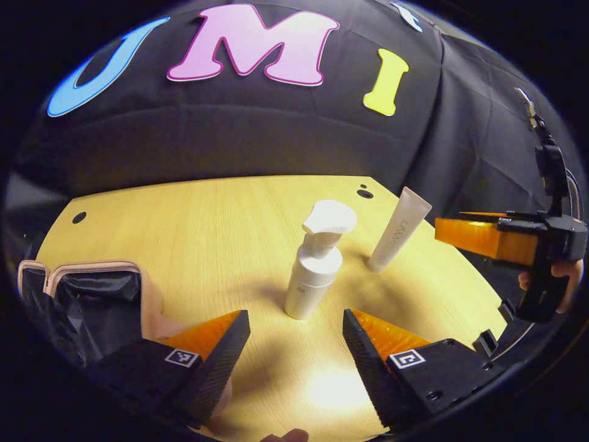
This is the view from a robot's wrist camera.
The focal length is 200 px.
Prompt: What depth would a depth sensor at the camera report for the spot at (321,280)?
Response: Depth: 181 millimeters.

Prompt: What depth would a depth sensor at the camera report for the spot at (354,352)?
Response: Depth: 94 millimeters.

Prompt: What depth would a depth sensor at the camera report for the spot at (420,326)?
Response: Depth: 248 millimeters.

